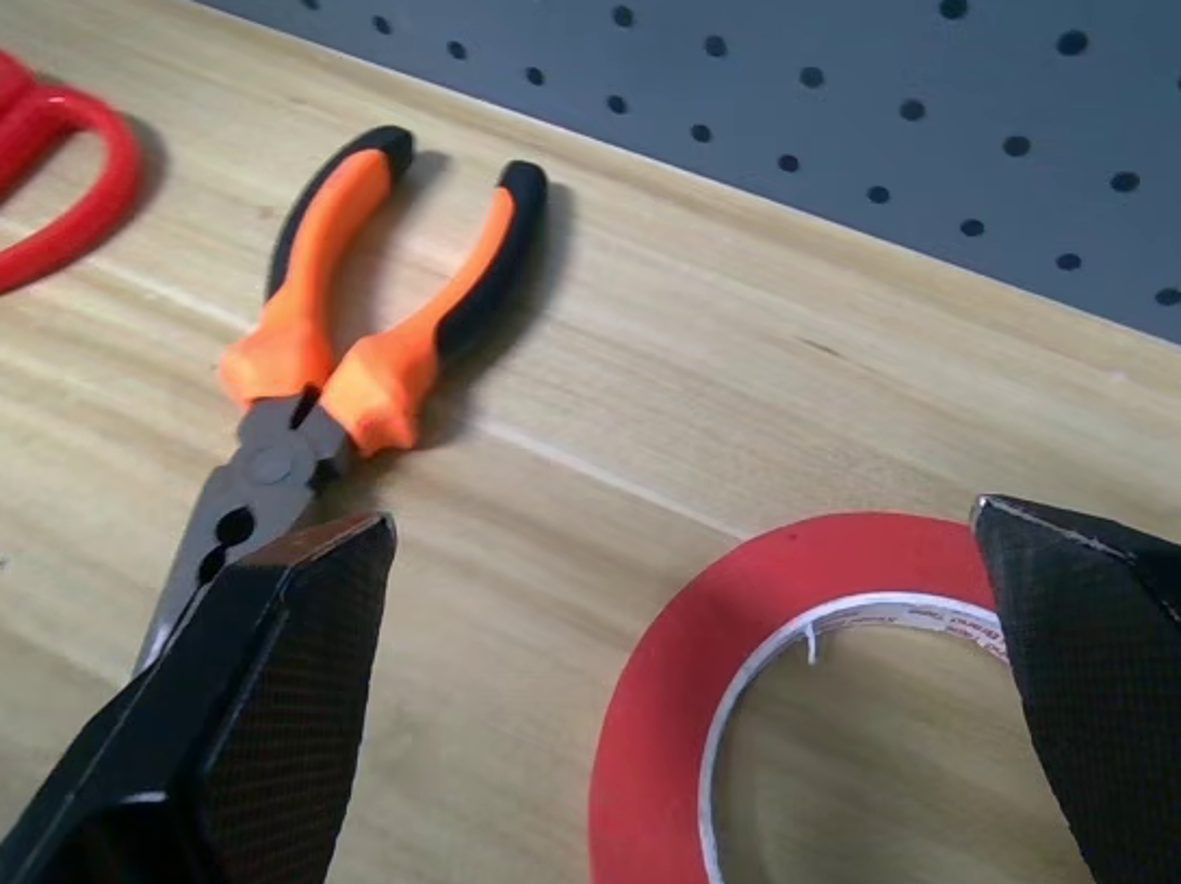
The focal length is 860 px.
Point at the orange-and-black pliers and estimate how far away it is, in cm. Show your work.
Location: (319, 417)
Edge pixels: (227, 351), (387, 447)
Size in pixels = √((387 - 227)² + (447 - 351)²) = 187 px
Actual size ≈ 4.1 cm
Distance from the camera = focal length · actual size / size in pixels = 860 · 4.1 / 187 = 18.9 cm
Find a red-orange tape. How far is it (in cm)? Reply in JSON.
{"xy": [859, 568], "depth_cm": 16.4}
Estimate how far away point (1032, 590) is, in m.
0.090
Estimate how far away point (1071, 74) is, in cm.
17.4
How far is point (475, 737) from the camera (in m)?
0.150
